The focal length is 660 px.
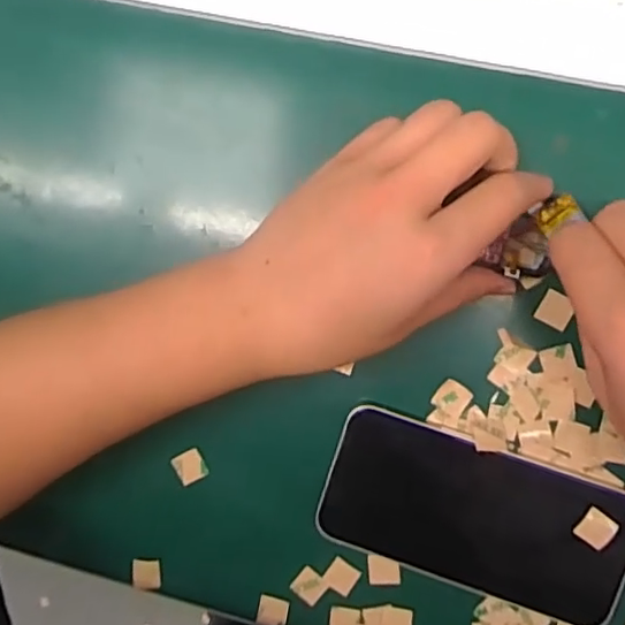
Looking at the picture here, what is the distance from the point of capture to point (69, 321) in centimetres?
29.4

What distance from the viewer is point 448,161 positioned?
10.03 inches

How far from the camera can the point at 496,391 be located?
31.9 centimetres

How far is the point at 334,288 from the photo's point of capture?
10.19 inches

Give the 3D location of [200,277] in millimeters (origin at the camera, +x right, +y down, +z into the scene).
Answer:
(-48, -15, 285)

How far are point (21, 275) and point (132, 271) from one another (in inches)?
2.75

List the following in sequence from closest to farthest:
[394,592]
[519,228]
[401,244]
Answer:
[401,244] → [519,228] → [394,592]

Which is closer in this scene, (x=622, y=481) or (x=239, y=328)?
(x=239, y=328)

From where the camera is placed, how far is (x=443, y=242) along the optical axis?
24.7cm

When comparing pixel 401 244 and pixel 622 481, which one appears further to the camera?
pixel 622 481

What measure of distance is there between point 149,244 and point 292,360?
0.109 m

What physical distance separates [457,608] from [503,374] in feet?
0.399

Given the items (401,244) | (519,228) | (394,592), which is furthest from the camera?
(394,592)

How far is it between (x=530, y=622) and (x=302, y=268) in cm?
21.4

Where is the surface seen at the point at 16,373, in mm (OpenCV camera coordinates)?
(-124, 26, 276)

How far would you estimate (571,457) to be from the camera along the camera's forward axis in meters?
0.317

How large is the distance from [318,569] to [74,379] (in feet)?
0.532

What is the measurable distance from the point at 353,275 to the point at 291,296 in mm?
27

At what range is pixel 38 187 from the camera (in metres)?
0.343

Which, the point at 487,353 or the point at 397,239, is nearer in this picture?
the point at 397,239

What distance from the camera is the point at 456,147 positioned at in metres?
0.255

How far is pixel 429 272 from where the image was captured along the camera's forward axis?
0.816ft

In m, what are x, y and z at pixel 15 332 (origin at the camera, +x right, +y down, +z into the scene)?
(-0.136, 0.009, 0.302)
